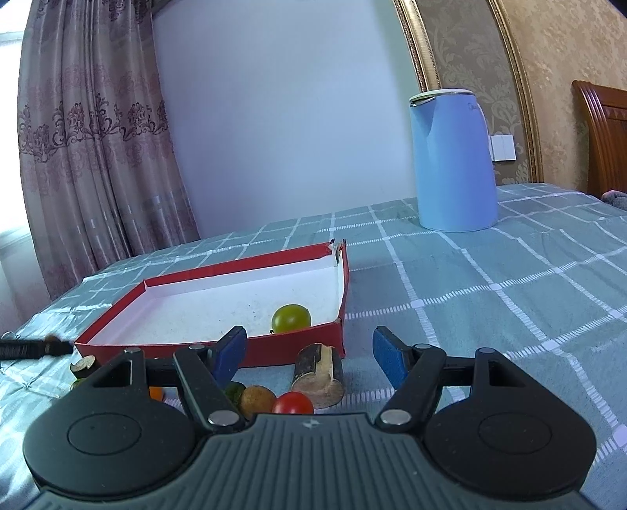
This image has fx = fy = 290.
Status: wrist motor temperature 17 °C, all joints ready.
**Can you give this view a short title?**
Tabletop with tray and pitcher

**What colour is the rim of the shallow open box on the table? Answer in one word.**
Red

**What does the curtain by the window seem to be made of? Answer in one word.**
Fabric

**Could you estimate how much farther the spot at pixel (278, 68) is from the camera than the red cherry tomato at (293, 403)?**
884 millimetres

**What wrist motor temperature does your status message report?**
17 °C

